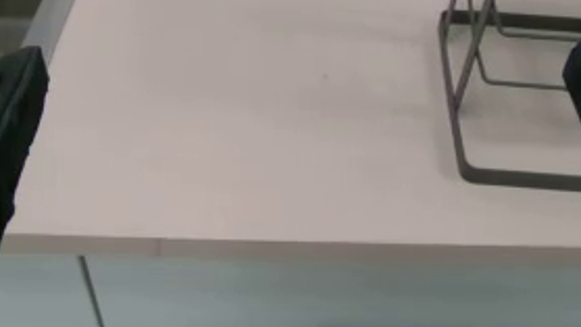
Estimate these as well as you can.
Estimate the distance between the camera and point 284,17. [cm] Leave out the unit. -> 48.3
From point 417,78, how far is point 402,26? [cm] Leave out the unit. -> 5.7
Not the pixel distance, the real one: how far is point 465,238 from point 521,21? [cm] Leave out the unit. -> 19.7
What's the distance from my viewpoint to point 169,234? [cm] Leave out the unit. -> 35.6
30 centimeters — is point 402,26 closer than that to the camera? True or false? -> False
